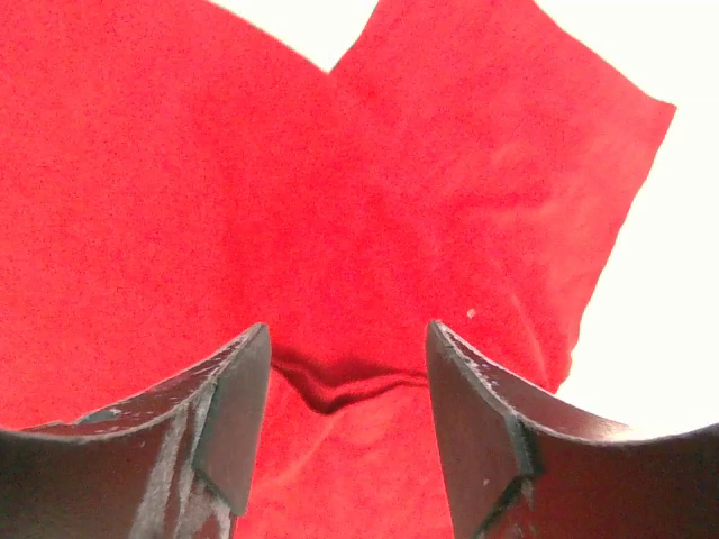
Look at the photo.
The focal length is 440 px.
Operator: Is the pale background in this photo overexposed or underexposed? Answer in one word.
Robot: Overexposed
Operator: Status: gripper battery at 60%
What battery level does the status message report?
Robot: 60%
Operator: I need to know if the point at 540,168 is closer than 10 centimetres to the camera. (Y/N)
Robot: N
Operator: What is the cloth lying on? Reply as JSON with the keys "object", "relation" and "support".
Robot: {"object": "red cloth", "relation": "on", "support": "white surface"}
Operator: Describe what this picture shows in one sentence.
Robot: A piece of red fabric lies on a white surface, with the two dark fingers of a gripper reaching in from the bottom of the view.
